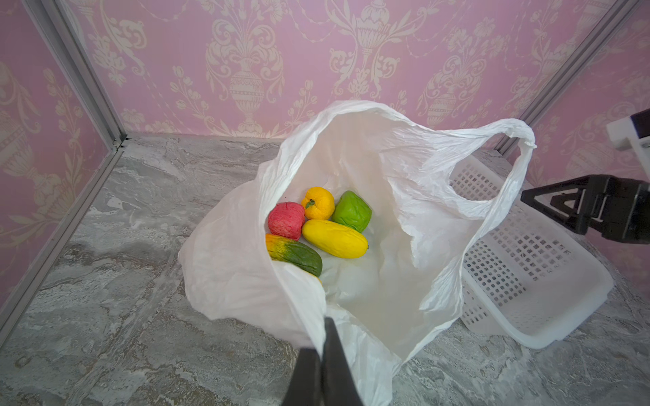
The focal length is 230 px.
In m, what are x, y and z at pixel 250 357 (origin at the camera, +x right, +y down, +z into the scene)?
(-0.098, 0.202, 0.311)

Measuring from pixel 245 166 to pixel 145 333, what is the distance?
0.347m

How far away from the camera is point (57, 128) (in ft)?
1.418

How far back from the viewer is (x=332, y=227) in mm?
412

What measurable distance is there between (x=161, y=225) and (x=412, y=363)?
47.1cm

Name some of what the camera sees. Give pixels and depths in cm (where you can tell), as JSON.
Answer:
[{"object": "white plastic bag", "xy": [405, 281]}, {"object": "white perforated basket", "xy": [545, 337], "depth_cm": 28.6}]

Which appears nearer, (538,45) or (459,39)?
(459,39)

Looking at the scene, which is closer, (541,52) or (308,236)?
(308,236)

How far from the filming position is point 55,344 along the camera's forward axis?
0.943 feet

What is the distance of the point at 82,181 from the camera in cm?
49.1

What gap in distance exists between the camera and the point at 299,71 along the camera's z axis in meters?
0.549

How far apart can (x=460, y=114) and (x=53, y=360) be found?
0.979m

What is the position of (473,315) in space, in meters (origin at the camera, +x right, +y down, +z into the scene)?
(0.234, 0.168, 0.352)

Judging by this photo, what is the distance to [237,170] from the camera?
0.537 metres

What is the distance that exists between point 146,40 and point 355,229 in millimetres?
554

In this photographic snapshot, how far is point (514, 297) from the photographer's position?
435 millimetres

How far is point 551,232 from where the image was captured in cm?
42.5

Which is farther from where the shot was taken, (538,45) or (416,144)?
(538,45)
